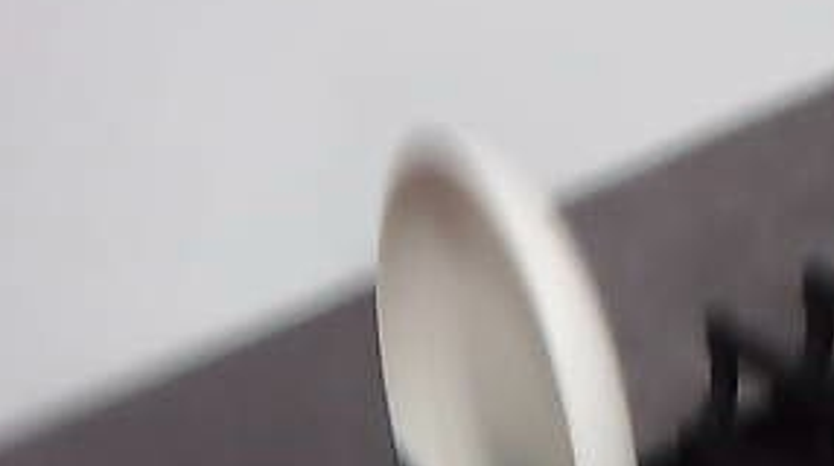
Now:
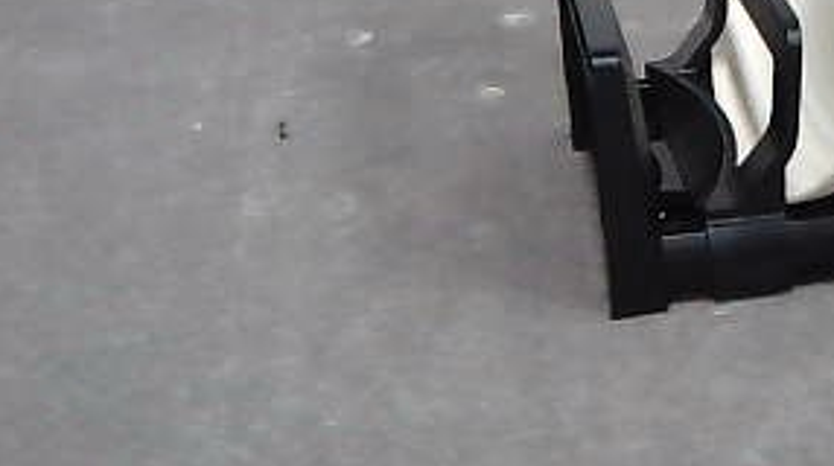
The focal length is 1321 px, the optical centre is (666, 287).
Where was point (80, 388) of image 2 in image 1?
out of view
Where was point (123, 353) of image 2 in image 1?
out of view
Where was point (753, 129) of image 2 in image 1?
out of view
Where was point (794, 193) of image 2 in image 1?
out of view
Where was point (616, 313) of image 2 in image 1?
out of view
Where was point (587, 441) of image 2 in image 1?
out of view
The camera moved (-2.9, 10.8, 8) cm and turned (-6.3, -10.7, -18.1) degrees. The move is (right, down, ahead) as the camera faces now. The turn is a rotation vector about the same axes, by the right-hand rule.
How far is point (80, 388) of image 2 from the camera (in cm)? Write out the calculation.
In image 1: out of view, so can't triangulate
Depth by eye ≈ 35.2 cm
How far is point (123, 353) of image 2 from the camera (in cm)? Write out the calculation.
In image 1: out of view, so can't triangulate
Depth by eye ≈ 36.5 cm
